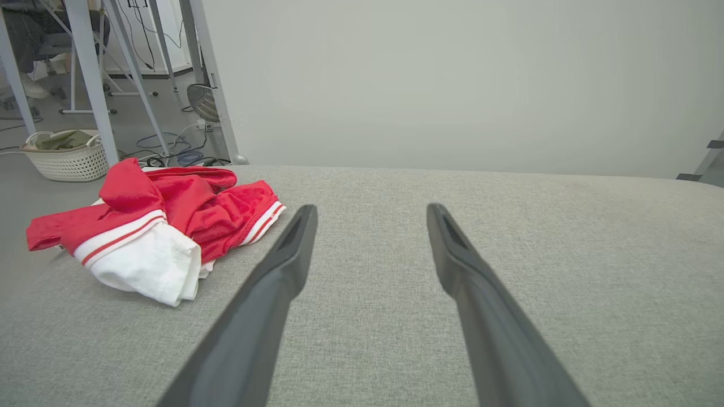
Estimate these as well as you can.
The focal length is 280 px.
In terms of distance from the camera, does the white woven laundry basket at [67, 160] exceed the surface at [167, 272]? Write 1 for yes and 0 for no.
1

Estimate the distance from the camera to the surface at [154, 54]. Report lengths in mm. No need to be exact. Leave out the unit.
2211

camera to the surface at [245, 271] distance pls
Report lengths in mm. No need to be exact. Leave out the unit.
273

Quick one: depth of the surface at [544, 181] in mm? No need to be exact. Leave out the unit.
446

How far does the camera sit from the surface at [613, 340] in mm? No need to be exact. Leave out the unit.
218

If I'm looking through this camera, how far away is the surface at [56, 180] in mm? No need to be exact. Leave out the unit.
1074

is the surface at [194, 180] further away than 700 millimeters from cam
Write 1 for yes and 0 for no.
0

